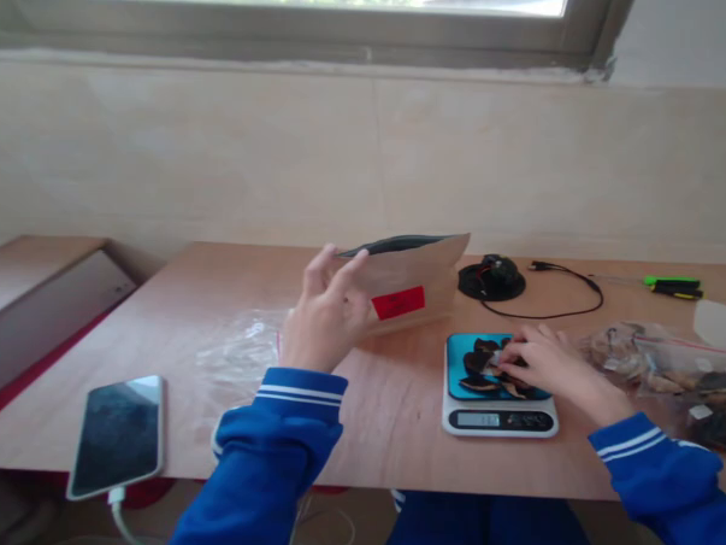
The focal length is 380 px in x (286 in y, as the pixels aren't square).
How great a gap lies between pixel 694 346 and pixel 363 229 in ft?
1.914

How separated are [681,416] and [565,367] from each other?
19.6 centimetres

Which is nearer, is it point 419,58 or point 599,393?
point 599,393

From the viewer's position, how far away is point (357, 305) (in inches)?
15.19

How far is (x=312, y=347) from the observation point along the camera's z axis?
0.341 meters

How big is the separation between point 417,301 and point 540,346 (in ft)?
0.577

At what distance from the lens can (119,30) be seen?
58.3 centimetres

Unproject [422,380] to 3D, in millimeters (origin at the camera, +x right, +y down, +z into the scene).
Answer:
(78, 191, 492)

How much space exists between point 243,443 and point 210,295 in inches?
17.44

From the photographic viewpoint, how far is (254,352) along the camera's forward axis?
56.8 centimetres

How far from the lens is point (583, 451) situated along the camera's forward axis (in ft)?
1.210

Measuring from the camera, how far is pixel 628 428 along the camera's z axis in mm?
276

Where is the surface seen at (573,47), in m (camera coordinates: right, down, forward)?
(0.257, -0.367, 0.452)

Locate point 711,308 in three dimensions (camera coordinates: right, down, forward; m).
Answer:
(0.563, 0.076, 0.518)

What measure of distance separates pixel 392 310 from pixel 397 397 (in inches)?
5.82

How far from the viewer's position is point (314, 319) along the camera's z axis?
35.3 cm

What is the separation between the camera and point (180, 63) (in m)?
0.589

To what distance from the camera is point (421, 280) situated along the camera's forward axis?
0.462 meters

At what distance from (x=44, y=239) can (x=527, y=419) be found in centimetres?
95.0
